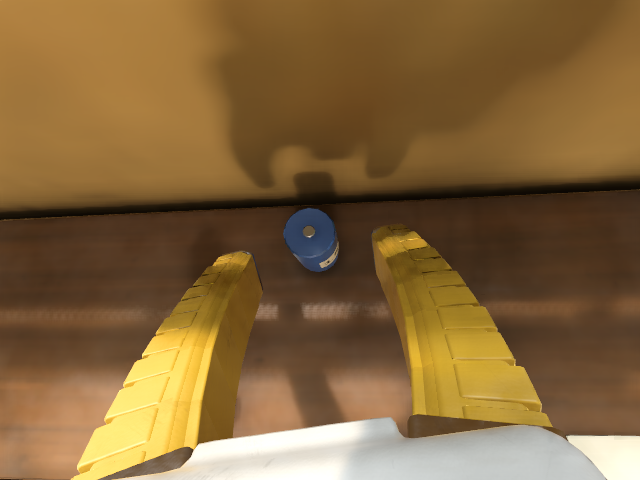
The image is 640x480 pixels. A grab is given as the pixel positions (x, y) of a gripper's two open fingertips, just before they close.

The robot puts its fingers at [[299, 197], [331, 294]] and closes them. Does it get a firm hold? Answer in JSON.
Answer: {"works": false, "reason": "blocked"}

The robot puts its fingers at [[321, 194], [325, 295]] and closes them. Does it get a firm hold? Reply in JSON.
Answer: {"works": false, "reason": "blocked"}

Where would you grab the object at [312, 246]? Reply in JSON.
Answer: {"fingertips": [[265, 230], [366, 256]]}

